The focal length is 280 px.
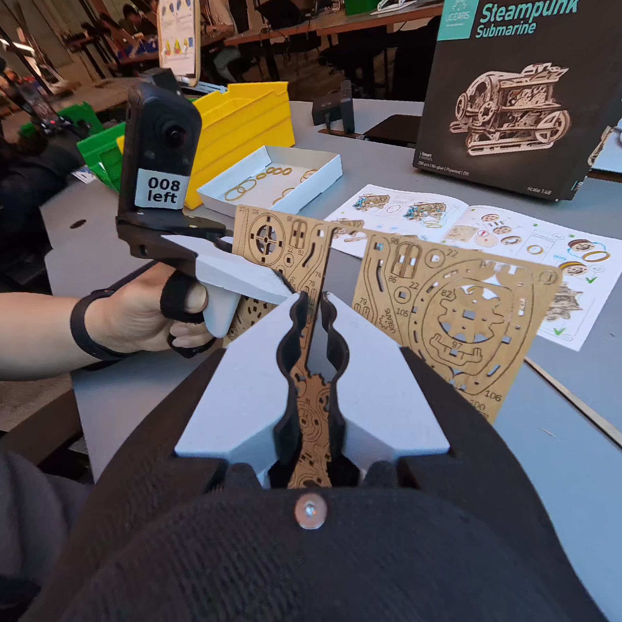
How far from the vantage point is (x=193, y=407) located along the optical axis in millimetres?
74

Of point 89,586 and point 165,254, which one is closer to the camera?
point 89,586

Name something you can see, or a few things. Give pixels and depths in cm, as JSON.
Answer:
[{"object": "white tray", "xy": [307, 198], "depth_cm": 42.6}, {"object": "instruction booklet", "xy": [486, 237], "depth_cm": 29.3}, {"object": "dark kit box", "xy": [521, 94], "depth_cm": 28.5}, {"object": "yellow bin", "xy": [242, 130], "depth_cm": 50.6}]

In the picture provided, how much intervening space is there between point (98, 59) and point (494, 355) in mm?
7242

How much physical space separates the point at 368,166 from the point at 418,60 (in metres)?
2.121

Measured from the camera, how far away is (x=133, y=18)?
414.1cm

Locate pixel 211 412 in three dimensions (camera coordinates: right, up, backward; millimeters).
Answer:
(-26, -27, -73)

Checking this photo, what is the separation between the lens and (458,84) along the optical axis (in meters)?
0.326

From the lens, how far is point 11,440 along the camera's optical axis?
406 mm

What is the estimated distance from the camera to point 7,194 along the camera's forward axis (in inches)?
28.16

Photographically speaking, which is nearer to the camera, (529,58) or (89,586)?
(89,586)

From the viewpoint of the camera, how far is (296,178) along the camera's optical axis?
0.495m

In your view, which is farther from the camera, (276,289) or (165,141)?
(165,141)

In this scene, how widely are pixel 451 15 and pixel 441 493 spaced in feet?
1.489

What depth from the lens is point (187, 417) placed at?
0.071m

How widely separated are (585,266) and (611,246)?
36 mm

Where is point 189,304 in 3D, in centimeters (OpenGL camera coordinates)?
(-8.0, 0.4, -18.3)

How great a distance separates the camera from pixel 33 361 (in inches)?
10.77
